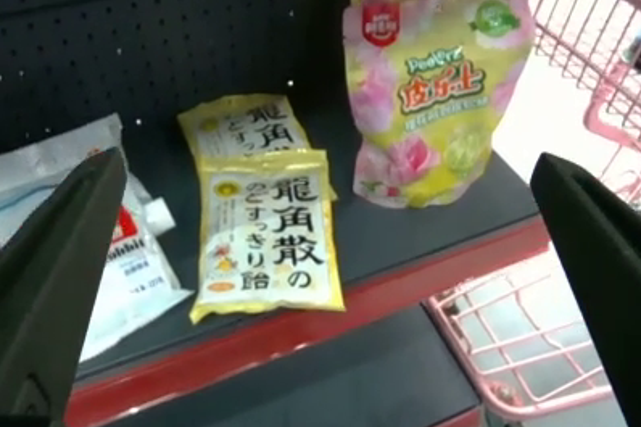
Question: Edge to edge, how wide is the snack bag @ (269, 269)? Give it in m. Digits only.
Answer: 0.120

